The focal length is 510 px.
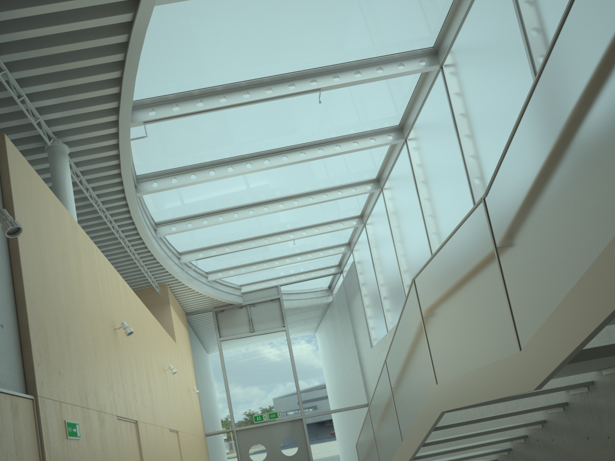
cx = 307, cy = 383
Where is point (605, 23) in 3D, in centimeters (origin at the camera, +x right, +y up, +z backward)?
(118, 143, -203)

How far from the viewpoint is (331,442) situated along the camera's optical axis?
47.7 ft

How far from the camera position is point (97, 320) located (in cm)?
555

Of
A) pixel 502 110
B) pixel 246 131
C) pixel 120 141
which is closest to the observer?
pixel 502 110

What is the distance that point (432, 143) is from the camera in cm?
749

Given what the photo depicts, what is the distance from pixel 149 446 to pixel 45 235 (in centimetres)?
337

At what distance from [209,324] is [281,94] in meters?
8.78

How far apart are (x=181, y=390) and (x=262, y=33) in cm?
699

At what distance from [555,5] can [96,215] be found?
6376mm

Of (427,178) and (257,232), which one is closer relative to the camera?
(427,178)

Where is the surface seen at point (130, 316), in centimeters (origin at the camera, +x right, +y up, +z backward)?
(-251, 95, -722)

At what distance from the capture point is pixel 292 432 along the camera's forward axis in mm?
14535

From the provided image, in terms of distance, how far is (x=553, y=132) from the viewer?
8.03 feet

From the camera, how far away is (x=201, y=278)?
1273cm

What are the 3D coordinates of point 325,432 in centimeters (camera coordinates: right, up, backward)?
(52, -141, -1456)

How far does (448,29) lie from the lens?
6.40m

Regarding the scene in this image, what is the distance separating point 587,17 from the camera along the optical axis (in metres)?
2.12

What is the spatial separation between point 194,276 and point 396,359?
7858mm

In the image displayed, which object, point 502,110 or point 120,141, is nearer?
point 502,110

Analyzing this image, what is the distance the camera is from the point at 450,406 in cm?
432

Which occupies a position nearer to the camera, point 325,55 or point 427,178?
point 325,55

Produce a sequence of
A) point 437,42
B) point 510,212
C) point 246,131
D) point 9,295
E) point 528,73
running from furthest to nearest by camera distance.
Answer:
point 246,131 → point 437,42 → point 528,73 → point 9,295 → point 510,212

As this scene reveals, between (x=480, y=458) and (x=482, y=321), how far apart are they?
15.3 ft
